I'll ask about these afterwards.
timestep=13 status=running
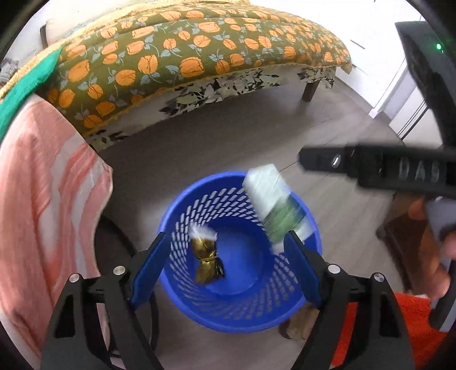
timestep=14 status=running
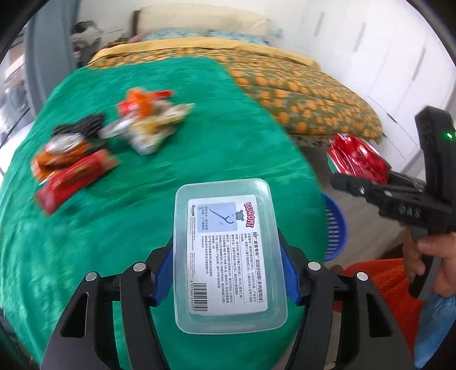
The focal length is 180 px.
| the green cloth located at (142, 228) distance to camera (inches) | 6 |
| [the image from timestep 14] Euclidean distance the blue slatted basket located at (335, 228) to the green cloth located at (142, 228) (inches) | 23 |
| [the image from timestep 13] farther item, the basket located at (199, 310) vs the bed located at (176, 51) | bed |
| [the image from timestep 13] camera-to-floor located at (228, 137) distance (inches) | 26 |
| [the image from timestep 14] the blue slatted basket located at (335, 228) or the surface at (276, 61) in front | blue slatted basket located at (335, 228) |
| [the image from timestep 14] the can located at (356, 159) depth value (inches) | 6 |
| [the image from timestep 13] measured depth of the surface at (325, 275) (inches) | 3 |
